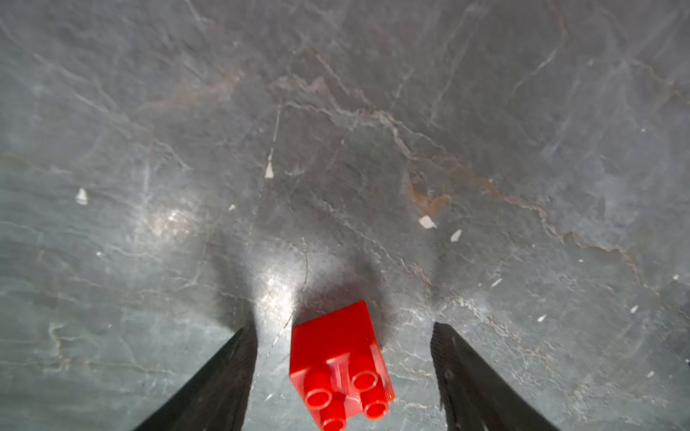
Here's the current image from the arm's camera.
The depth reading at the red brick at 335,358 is eight centimetres.
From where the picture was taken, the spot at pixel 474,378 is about seven centimetres away.
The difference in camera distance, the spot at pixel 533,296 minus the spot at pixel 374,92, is four centimetres.
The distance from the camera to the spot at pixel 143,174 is seven centimetres.
